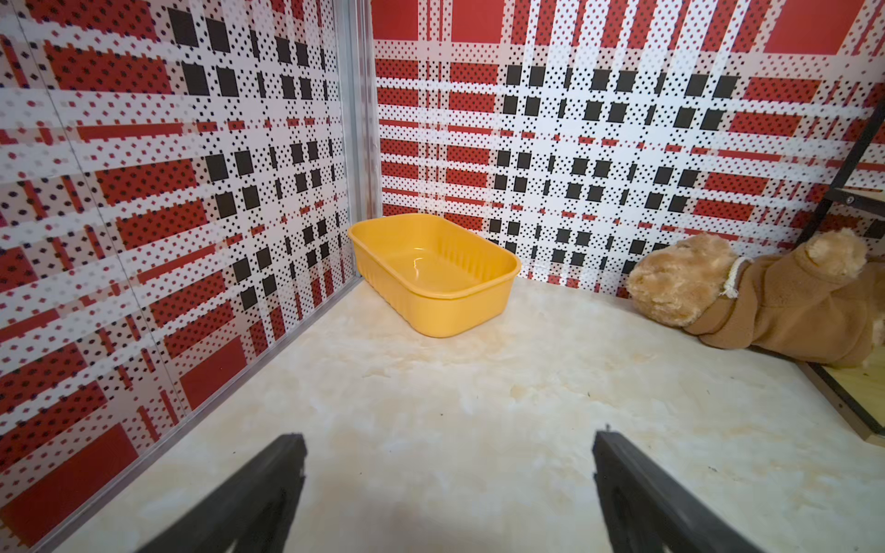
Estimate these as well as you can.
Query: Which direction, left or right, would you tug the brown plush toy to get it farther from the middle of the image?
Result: Right
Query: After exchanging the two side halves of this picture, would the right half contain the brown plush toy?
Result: No
